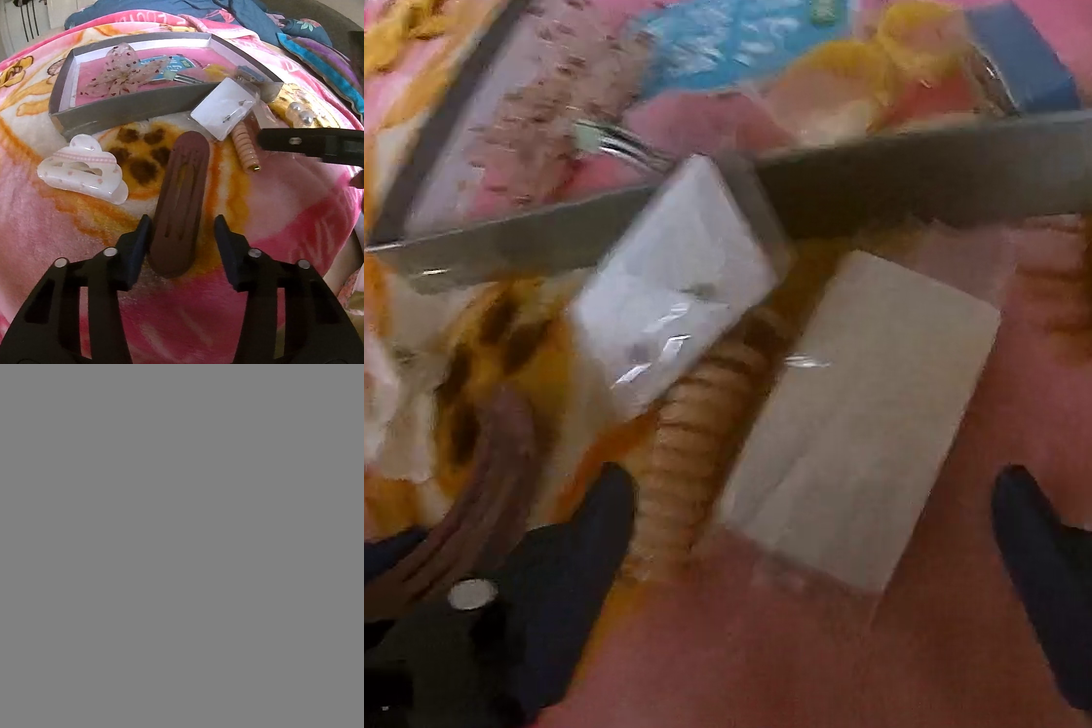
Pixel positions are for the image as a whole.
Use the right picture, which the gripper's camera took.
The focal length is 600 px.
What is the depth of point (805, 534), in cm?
11.4
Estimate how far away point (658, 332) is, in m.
0.140
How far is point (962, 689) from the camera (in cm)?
10.3
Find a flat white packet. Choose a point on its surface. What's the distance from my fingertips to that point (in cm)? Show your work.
Where the fingertips would meet: at (819, 487), depth ≈ 12.9 cm
Flat white packet: at (859, 432), depth ≈ 12.0 cm
Forward = object depth - fingertip depth = 12.0 - 12.9 = -0.9 cm
Right of the fingertips ≈ 0.8 cm
Down from the fingertips ≈ -1.4 cm
Total distance = √(forward² + right² + down²) = √((-0.9)² + 0.8² + (-1.4)²) = 1.8 cm
